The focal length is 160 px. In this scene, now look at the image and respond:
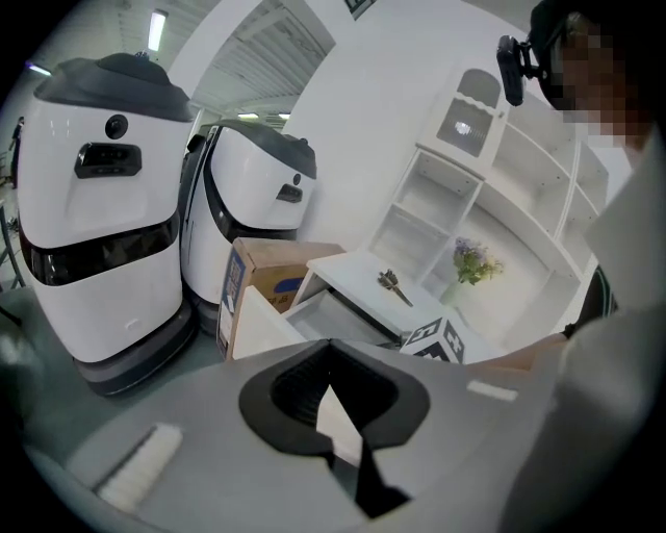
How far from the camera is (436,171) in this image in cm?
55.9

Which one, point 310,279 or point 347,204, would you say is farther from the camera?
point 347,204

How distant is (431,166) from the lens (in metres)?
0.547

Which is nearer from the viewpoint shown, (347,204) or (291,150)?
(291,150)

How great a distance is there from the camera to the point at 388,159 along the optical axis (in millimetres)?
775

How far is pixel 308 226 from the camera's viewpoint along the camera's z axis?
108.0cm

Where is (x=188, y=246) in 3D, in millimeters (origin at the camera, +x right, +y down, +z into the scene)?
(-663, -83, 587)

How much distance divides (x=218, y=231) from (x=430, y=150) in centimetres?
88.9

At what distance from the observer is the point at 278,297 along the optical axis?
0.535 metres

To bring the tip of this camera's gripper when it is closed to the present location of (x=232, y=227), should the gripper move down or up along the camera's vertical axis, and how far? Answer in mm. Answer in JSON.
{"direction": "up", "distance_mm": 197}

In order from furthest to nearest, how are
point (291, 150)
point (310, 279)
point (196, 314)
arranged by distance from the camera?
1. point (196, 314)
2. point (291, 150)
3. point (310, 279)

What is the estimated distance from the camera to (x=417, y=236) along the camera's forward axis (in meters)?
0.761

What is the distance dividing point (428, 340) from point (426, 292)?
0.603 meters

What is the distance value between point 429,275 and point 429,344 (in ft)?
2.370

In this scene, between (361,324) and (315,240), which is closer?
(361,324)

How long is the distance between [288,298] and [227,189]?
1.572ft

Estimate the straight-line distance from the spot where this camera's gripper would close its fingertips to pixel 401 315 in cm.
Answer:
28.7

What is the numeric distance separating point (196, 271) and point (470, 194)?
1241 millimetres

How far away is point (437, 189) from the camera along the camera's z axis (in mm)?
678

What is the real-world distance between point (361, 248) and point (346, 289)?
0.378m

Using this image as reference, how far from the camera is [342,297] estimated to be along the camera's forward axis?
1.732 feet

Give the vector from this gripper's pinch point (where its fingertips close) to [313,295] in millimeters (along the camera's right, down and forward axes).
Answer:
(-60, 45, 374)

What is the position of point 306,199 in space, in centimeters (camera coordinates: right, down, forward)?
(-13.1, -35.2, 81.3)

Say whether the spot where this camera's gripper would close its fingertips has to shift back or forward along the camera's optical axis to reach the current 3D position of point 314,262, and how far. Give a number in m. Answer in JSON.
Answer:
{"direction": "forward", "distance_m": 0.259}

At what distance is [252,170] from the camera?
490 millimetres

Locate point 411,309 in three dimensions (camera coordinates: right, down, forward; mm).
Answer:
(225, 127, 399)

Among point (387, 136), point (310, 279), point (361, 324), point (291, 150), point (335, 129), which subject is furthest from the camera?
point (335, 129)
